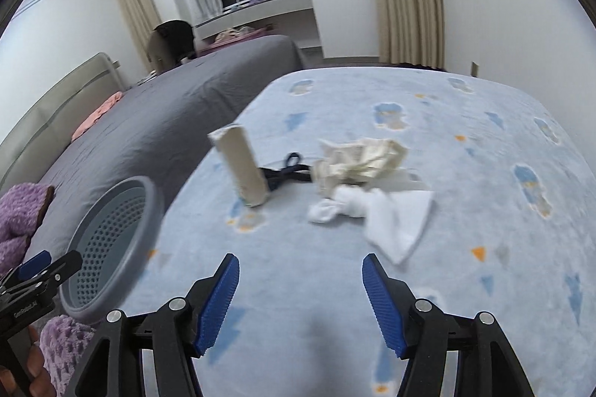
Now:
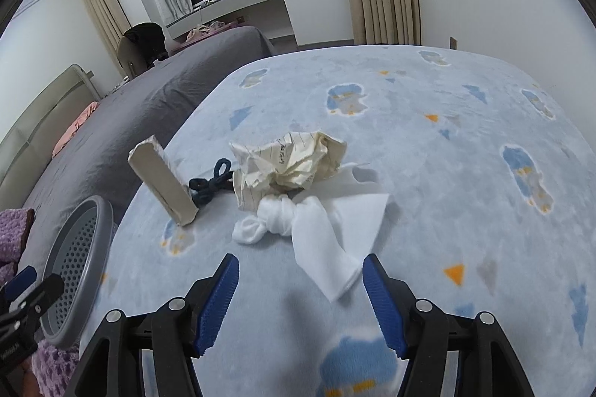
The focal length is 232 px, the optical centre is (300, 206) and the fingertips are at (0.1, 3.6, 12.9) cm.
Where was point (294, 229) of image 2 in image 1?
[368, 211]
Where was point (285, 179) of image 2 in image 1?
[356, 173]
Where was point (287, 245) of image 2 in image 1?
[353, 225]
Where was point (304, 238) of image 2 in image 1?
[375, 217]
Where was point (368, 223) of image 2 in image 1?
[418, 212]
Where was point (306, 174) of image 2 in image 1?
[377, 170]
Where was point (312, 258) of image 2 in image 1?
[381, 233]
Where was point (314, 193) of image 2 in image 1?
[377, 186]
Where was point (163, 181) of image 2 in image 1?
[242, 165]
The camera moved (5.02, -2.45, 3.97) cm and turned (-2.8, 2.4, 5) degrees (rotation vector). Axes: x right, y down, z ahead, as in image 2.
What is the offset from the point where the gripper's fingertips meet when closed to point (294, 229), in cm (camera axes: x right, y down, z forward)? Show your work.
In image 1: (368, 211)
Lens distortion: small
Without the rotation = (368, 211) rotated by (2.8, -2.4, -5) degrees = (357, 194)
Disparity in x = 357 - 294 = 63 px
Pixels from centre = 357 - 300 = 57 px
Depth = (focal length · move right - pixels from centre · move ahead) / disparity = (232 · 5.02 - 57 · 3.97) / 63 = (1164.64 - 226.29) / 63 = 938.35 / 63 = 14.9 cm
Right of the camera = (x - centre x) · depth / focal length = (294 - 300) · 14.9 / 232 = -0.4 cm
Down from the camera = (y - centre y) · depth / focal length = (229 - 206) · 14.9 / 232 = 1.5 cm
From the fingertips = (right, down, depth) - fingertips = (-0.4, 1.5, 14.9) - (0.1, 3.6, 12.9) = (-0.5, -2.1, 2.0) cm
Between the fingers? no
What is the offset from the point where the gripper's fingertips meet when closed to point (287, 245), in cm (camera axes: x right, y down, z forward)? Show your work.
In image 1: (353, 225)
Lens distortion: small
Without the rotation = (353, 225) rotated by (2.8, -2.4, -5) degrees = (344, 209)
Disparity in x = 344 - 287 = 57 px
Pixels from centre = 344 - 300 = 44 px
Depth = (focal length · move right - pixels from centre · move ahead) / disparity = (232 · 5.02 - 44 · 3.97) / 57 = (1164.64 - 174.68) / 57 = 989.96 / 57 = 17.4 cm
Right of the camera = (x - centre x) · depth / focal length = (287 - 300) · 17.4 / 232 = -1.0 cm
Down from the camera = (y - centre y) · depth / focal length = (245 - 206) · 17.4 / 232 = 2.9 cm
From the fingertips = (right, down, depth) - fingertips = (-1.0, 2.9, 17.4) - (0.1, 3.6, 12.9) = (-1.1, -0.7, 4.5) cm
Between the fingers? no
